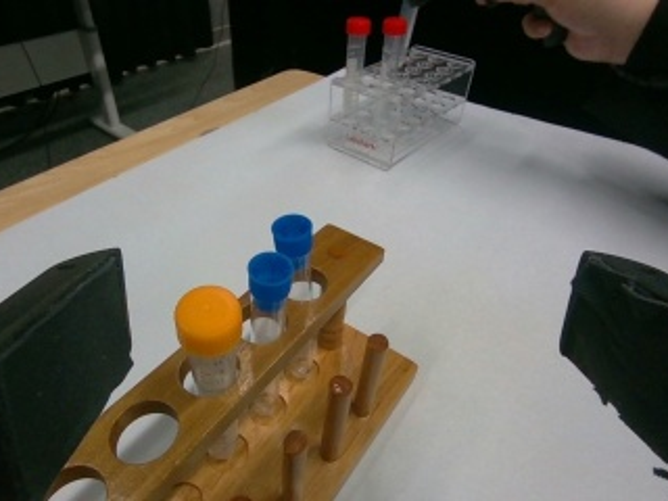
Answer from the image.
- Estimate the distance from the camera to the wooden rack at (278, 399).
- The camera is 23.2 centimetres from the wooden rack at (278, 399).
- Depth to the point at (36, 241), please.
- Approximately 34.3 centimetres.
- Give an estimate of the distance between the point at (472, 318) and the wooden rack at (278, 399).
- It comes to 15.0 centimetres.
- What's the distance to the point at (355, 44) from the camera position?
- Around 42.2 centimetres.
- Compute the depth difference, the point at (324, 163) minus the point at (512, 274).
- The point at (324, 163) sits 11.2 centimetres further back.
